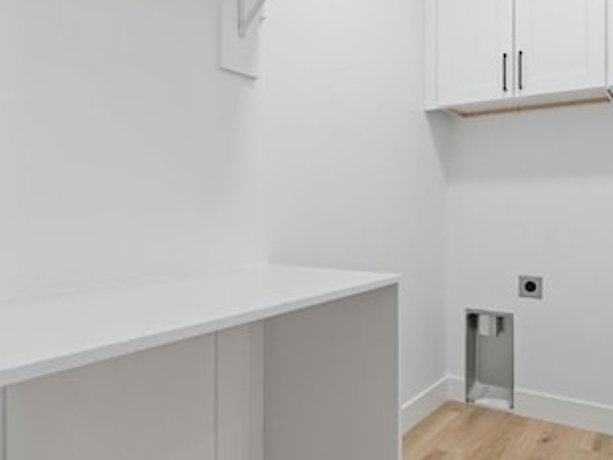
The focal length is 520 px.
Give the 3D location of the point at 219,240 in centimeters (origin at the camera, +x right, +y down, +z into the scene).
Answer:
(-21, 2, 135)

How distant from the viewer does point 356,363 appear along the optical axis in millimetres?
1289

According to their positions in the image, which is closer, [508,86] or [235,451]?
[235,451]

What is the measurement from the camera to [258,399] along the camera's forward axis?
1483mm

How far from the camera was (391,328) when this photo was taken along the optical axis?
4.07ft

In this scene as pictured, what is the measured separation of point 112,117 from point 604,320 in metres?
2.01

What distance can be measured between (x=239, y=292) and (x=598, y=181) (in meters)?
1.74

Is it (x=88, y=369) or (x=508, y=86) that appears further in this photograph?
(x=508, y=86)

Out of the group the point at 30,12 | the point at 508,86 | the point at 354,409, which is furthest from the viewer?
the point at 508,86

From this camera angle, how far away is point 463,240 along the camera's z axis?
2.46m

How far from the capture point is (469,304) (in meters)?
2.45

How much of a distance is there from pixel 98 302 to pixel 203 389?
45 centimetres

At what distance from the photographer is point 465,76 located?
218 cm

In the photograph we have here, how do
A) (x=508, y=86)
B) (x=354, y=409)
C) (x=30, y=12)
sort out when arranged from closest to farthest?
(x=30, y=12)
(x=354, y=409)
(x=508, y=86)

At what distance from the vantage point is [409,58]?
7.18ft

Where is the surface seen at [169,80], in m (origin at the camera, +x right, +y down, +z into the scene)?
(-0.31, -0.34, 1.21)

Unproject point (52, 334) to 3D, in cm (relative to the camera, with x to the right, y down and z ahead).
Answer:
(-33, 14, 74)

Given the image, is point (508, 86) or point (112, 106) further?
point (508, 86)

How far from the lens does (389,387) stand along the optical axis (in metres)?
1.23

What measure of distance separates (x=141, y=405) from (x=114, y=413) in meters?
0.06

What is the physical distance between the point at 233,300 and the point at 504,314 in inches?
69.1

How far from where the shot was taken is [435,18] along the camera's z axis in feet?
7.38

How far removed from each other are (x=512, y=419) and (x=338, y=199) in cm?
132
